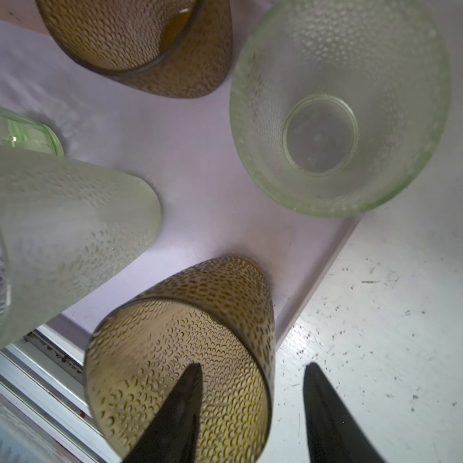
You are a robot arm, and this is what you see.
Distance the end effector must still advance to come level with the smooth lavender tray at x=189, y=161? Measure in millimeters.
121 millimeters.

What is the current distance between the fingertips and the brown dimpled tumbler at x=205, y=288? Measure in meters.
0.035 meters.

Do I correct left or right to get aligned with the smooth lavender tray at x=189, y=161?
Left.

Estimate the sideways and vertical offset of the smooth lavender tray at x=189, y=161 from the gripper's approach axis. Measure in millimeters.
Left 42 millimeters, up 44 millimeters.

